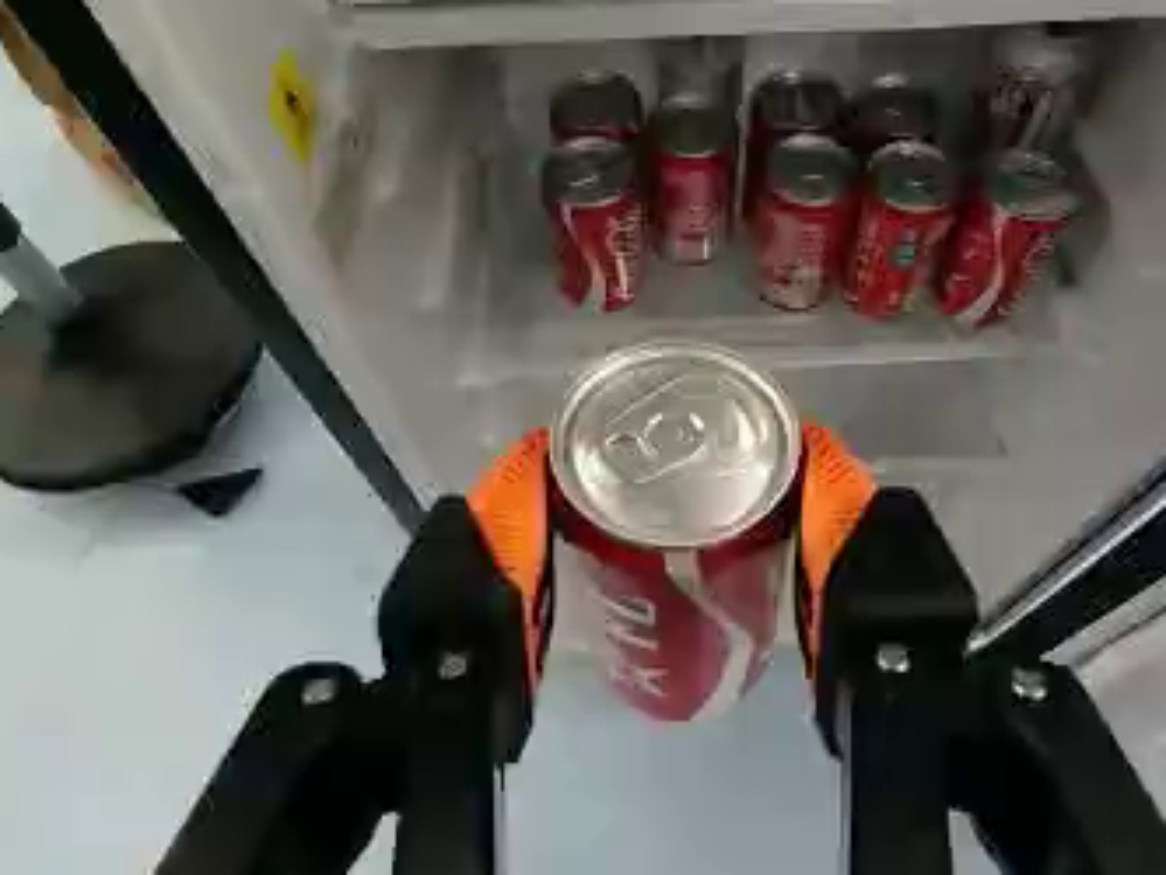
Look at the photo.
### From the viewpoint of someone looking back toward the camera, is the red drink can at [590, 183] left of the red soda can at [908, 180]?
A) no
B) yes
A

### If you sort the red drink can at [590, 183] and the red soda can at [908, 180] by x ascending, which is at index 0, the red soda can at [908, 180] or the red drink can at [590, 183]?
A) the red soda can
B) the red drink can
B

